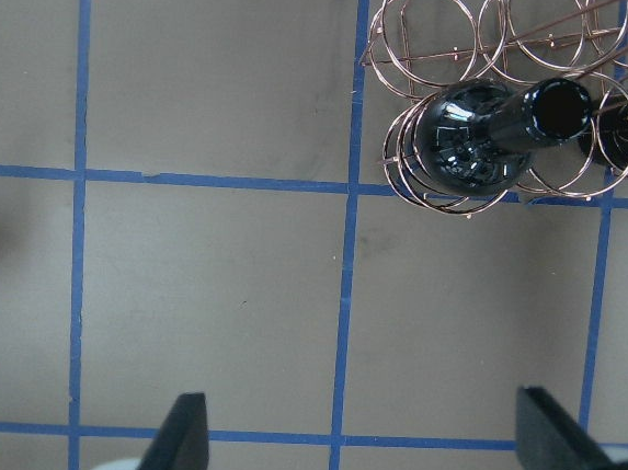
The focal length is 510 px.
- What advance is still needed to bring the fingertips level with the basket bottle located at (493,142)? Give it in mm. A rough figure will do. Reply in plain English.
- Around 111 mm forward.
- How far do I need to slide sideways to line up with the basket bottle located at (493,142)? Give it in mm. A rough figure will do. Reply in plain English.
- Just about 78 mm to the right.
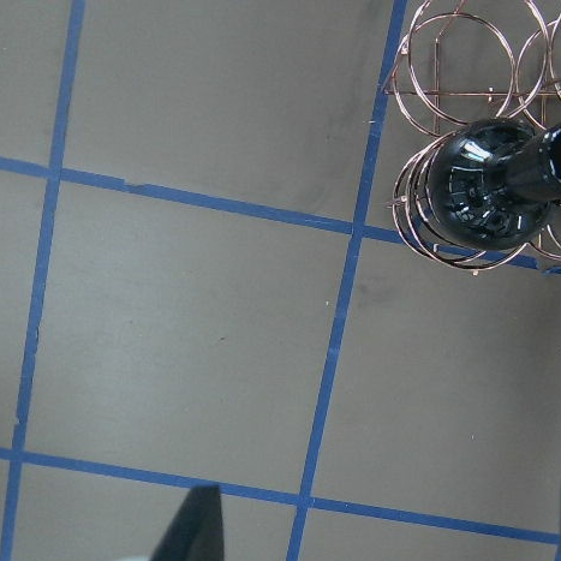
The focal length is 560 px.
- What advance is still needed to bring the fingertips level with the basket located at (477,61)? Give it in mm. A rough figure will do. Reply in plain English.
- Around 301 mm forward.
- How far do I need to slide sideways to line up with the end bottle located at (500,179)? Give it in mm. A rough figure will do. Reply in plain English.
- Just about 61 mm to the right.
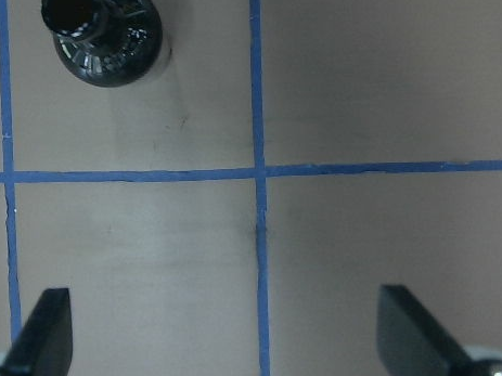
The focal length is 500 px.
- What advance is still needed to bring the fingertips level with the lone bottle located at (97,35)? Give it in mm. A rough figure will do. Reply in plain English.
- Around 90 mm forward.
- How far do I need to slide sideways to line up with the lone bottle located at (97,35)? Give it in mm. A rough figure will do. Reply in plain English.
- Just about 53 mm to the left.
